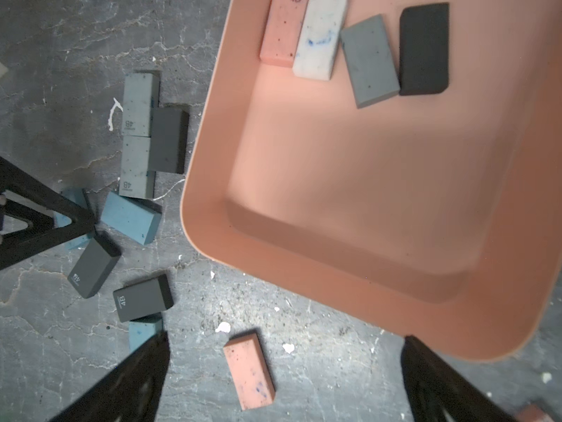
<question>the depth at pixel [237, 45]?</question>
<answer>14.5 centimetres</answer>
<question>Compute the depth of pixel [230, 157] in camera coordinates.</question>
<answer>17.0 centimetres</answer>
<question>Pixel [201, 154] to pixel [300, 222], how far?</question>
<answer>7.7 centimetres</answer>
